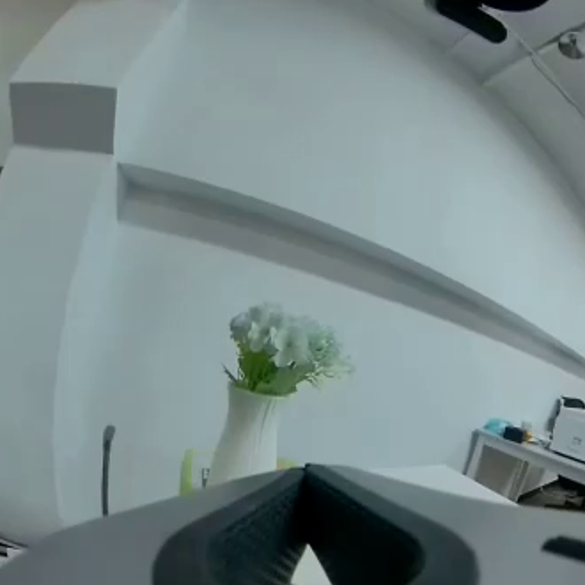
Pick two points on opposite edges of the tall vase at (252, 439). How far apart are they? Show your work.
Physical size ≈ 6.7 cm
Edge pixels: (222, 433), (276, 444)
Apparent size = √((276 − 222)² + (444 − 433)²) = 55 px
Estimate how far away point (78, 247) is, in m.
0.602
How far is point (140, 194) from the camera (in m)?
0.795
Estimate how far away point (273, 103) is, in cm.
79.2
